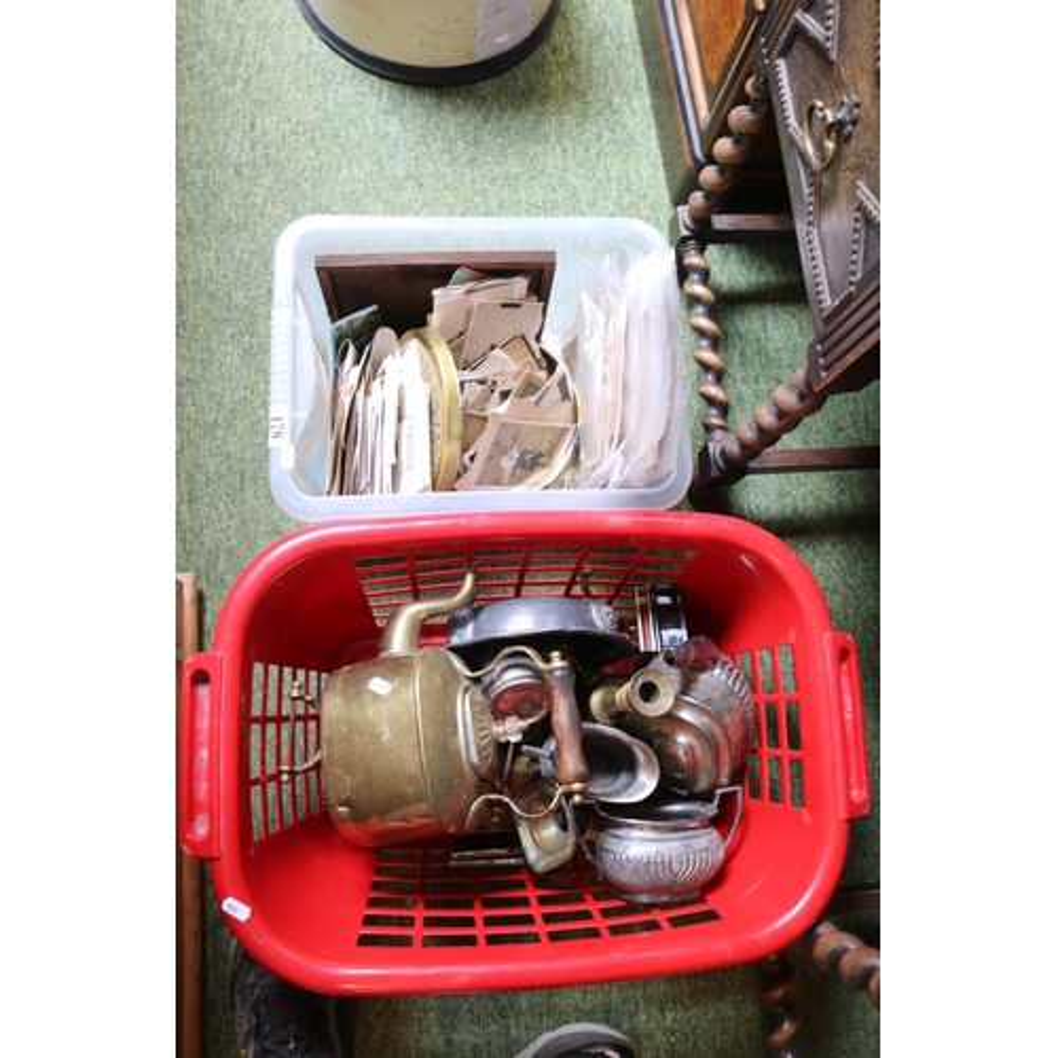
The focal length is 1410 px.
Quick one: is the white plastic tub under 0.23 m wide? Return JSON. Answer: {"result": false}
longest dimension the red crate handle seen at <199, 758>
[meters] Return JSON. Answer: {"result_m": 0.18}
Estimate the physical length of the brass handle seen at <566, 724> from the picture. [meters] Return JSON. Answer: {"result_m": 0.11}
